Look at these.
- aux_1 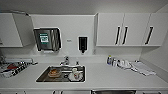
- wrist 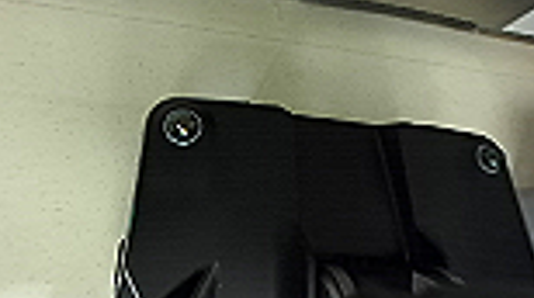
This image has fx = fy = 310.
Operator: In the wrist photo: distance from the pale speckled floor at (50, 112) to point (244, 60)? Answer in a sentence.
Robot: From the pale speckled floor at (50, 112) to point (244, 60) it is 0.471 m.
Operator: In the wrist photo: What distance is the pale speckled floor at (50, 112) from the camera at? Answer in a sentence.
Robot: The pale speckled floor at (50, 112) is at a depth of 0.693 m.
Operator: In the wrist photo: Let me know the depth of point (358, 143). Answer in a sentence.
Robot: In camera coordinates, point (358, 143) has a depth of 0.570 m.
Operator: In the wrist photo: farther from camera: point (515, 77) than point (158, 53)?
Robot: yes
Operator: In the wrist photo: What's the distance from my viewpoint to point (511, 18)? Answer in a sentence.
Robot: From the lens, point (511, 18) is about 0.941 m away.
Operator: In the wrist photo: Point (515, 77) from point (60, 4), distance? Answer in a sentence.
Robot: The 3D distance between point (515, 77) and point (60, 4) comes to 1.384 m.
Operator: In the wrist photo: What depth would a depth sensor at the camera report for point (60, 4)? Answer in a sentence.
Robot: Along the camera's viewing axis, point (60, 4) is 0.754 m out.
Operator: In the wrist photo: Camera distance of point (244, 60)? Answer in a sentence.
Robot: The estimated depth of point (244, 60) from the camera is 0.834 m.
